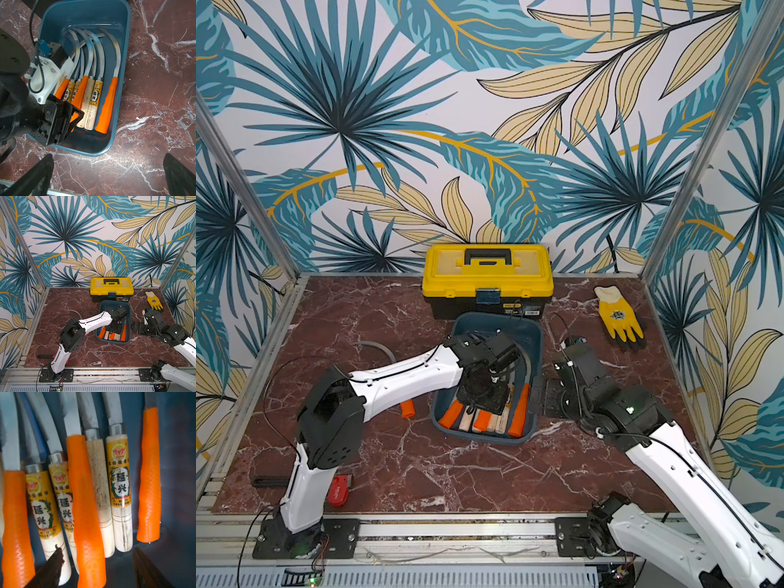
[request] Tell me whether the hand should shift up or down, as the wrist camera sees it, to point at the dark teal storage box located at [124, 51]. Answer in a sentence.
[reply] I'd say up.
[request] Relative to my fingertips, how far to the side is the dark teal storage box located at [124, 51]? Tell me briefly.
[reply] Probably 3.6 centimetres to the right.
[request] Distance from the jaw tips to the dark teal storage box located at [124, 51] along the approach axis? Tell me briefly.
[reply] Around 19.8 centimetres to go.
